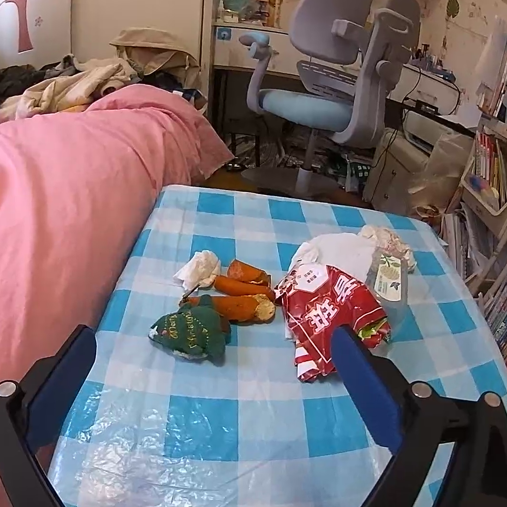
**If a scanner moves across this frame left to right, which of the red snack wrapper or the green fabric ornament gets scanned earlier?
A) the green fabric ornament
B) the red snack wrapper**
A)

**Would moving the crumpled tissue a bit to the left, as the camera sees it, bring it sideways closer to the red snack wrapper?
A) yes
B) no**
B)

